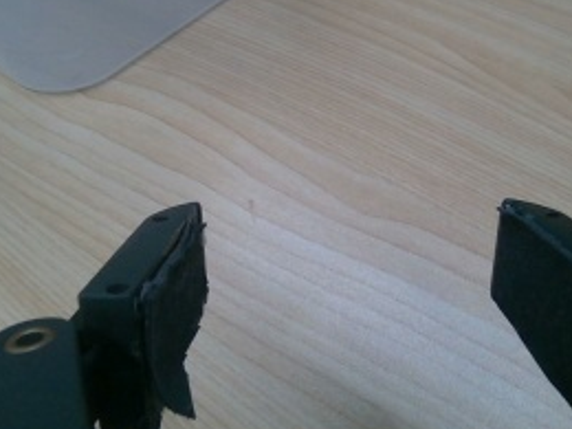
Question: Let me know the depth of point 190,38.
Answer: About 24 cm.

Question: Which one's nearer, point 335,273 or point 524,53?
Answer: Point 335,273.

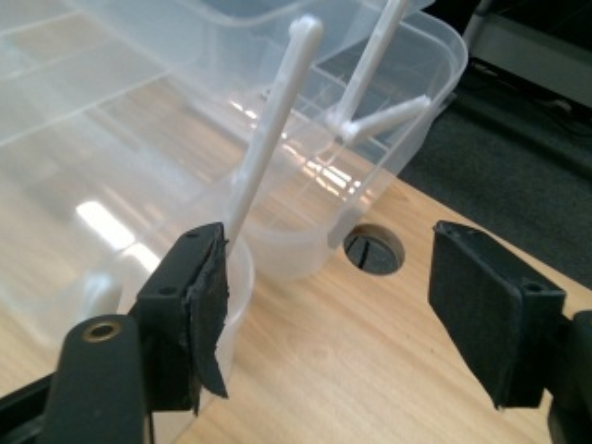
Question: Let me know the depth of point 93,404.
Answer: About 5 cm.

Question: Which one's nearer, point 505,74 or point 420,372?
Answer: Point 420,372.

